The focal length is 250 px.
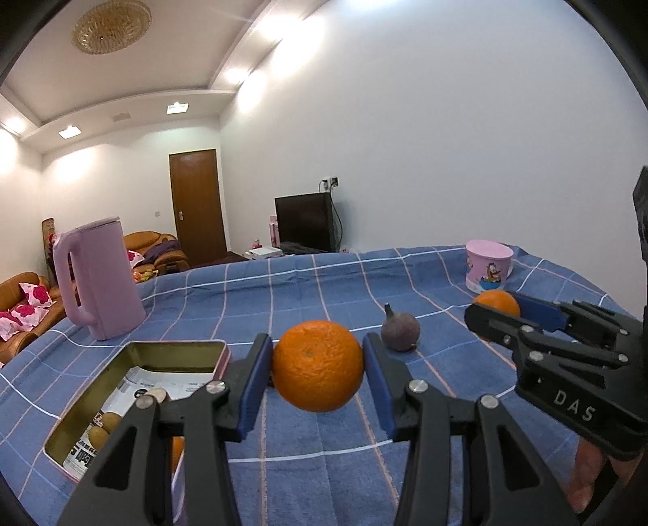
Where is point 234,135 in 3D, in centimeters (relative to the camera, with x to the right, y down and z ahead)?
(-125.1, -214.3, 317.4)

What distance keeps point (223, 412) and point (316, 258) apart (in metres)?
0.436

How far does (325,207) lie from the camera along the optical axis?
1679 mm

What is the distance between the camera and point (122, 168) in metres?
2.886

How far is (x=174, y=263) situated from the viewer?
2930mm

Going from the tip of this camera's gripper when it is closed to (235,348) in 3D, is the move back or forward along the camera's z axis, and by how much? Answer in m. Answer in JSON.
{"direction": "forward", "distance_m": 0.182}

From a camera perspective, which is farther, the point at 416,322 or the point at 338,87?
the point at 338,87

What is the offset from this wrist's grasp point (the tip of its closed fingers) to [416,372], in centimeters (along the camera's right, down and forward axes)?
(10.7, 6.8, 10.6)

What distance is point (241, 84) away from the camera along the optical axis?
2.685 metres

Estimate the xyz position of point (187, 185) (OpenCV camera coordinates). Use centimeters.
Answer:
(-228.1, -161.2, 371.5)

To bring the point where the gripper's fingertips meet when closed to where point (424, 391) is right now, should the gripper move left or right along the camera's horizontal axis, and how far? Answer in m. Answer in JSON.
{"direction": "right", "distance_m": 0.037}

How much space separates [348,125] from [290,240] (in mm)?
1117

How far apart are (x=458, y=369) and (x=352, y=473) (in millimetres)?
162

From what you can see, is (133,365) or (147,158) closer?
(133,365)

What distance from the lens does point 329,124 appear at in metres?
1.604

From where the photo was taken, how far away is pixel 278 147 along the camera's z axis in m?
2.262

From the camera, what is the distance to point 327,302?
0.430 metres

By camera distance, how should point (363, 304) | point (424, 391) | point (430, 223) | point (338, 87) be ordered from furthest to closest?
point (338, 87), point (430, 223), point (363, 304), point (424, 391)

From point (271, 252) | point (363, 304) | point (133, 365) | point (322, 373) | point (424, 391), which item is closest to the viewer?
point (424, 391)

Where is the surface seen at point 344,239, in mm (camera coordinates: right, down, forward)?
(206, -278, 1819)

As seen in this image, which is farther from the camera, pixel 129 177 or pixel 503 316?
pixel 129 177

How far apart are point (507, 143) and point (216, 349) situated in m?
1.230

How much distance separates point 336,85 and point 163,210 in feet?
11.474

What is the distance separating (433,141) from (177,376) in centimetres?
136.0

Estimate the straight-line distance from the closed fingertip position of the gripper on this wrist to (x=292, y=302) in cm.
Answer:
30.8

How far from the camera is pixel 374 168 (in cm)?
141.0

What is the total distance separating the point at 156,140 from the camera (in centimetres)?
313.8
